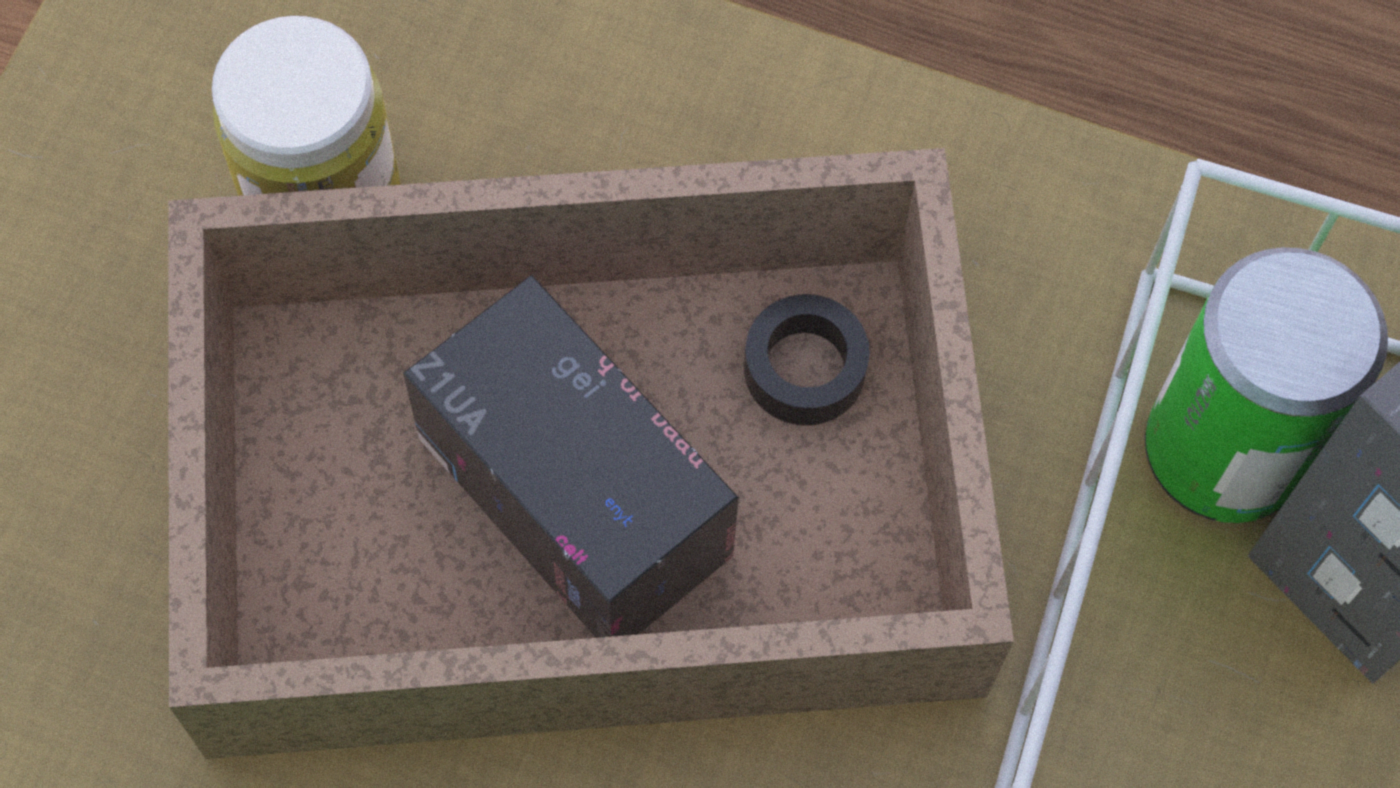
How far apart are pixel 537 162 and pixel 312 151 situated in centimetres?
13.0

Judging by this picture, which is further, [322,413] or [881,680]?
[322,413]

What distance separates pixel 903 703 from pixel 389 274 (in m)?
0.266

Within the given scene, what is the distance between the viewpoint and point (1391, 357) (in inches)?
39.09

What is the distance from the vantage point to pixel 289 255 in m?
0.950

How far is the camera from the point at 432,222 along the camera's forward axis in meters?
0.934

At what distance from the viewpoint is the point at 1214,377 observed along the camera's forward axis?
34.14 inches

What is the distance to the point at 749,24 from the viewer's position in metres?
1.048

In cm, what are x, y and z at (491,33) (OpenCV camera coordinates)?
(-9.0, -15.6, 104.4)

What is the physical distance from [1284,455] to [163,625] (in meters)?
0.432

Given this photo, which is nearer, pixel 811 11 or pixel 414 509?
pixel 414 509

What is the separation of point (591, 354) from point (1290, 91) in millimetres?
1036

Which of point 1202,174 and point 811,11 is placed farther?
point 811,11

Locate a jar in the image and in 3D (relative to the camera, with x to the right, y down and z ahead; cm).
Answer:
(301,110), at (-15.2, -10.8, 92.0)

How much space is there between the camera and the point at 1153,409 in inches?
37.84

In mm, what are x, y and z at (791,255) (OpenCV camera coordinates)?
(37, -57, 989)

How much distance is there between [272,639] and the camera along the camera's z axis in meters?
0.936

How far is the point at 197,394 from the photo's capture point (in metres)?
0.896
